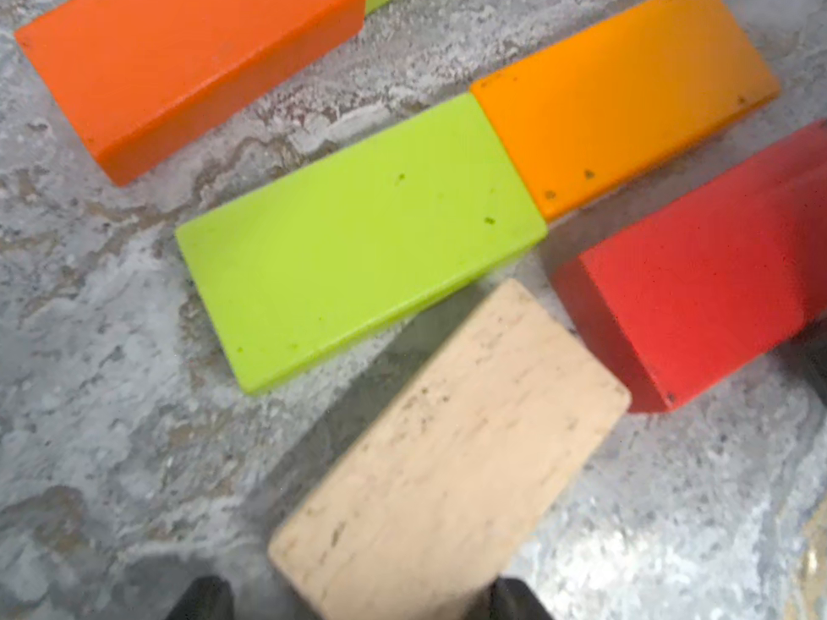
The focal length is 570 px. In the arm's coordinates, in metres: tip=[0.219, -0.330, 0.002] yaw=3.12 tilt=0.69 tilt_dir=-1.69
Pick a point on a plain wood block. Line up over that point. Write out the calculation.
Plain wood block: at (448, 481)
Where the gripper would land: (363, 611)
Error right in the image ≈ 0.011 m
Error up in the image ≈ 0.021 m
Image right, in the arm's axes = (cos(yaw), sin(yaw)) = (cos(3.12), sin(3.12)) = (-1.000, 0.022)
Image up, in the arm's axes = (-sin(yaw), cos(yaw)) = (-0.022, -1.000)
Move = error right · image right + error up · image up = 0.011 · (-1.000, 0.022) + 0.021 · (-0.022, -1.000) = (-0.011, -0.021) m
Goal = tip + move = (0.219, -0.330) + (-0.011, -0.021) = (0.208, -0.351) m
Length of the move = √((-0.011)² + (-0.021)²) = 0.024 m
Lined up before the move (within 0.02 m)? 0.024 ≥ 0.02, so no
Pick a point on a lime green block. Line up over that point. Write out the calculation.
Lime green block: at (355, 232)
Where the gripper would land: (363, 611)
Error right in the image ≈ -0.003 m
Error up in the image ≈ 0.057 m
Image right, in the arm's axes = (cos(yaw), sin(yaw)) = (cos(3.12), sin(3.12)) = (-1.000, 0.022)
Image up, in the arm's axes = (-sin(yaw), cos(yaw)) = (-0.022, -1.000)
Move = error right · image right + error up · image up = -0.003 · (-1.000, 0.022) + 0.057 · (-0.022, -1.000) = (0.002, -0.057) m
Goal = tip + move = (0.219, -0.330) + (0.002, -0.057) = (0.221, -0.387) m
Length of the move = √(0.002² + (-0.057)²) = 0.057 m
Lined up before the move (within 0.02 m)? 0.057 ≥ 0.02, so no
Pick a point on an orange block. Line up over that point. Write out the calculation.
Orange block: at (194, 29)
Where the gripper would land: (363, 611)
Error right in the image ≈ -0.030 m
Error up in the image ≈ 0.090 m
Image right, in the arm's axes = (cos(yaw), sin(yaw)) = (cos(3.12), sin(3.12)) = (-1.000, 0.022)
Image up, in the arm's axes = (-sin(yaw), cos(yaw)) = (-0.022, -1.000)
Move = error right · image right + error up · image up = -0.030 · (-1.000, 0.022) + 0.090 · (-0.022, -1.000) = (0.028, -0.091) m
Goal = tip + move = (0.219, -0.330) + (0.028, -0.091) = (0.247, -0.421) m
Length of the move = √(0.028² + (-0.091)²) = 0.095 m
Lined up before the move (within 0.02 m)? 0.095 ≥ 0.02, so no
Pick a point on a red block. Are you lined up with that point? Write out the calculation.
Red block: at (731, 261)
Where the gripper would land: (363, 611)
Error right in the image ≈ 0.058 m
Error up in the image ≈ 0.052 m
Image right, in the arm's axes = (cos(yaw), sin(yaw)) = (cos(3.12), sin(3.12)) = (-1.000, 0.022)
Image up, in the arm's axes = (-sin(yaw), cos(yaw)) = (-0.022, -1.000)
Move = error right · image right + error up · image up = 0.058 · (-1.000, 0.022) + 0.052 · (-0.022, -1.000) = (-0.059, -0.051) m
Goal = tip + move = (0.219, -0.330) + (-0.059, -0.051) = (0.160, -0.381) m
Length of the move = √((-0.059)² + (-0.051)²) = 0.078 m
Lined up (within 0.02 m)? 0.078 ≥ 0.02, so no
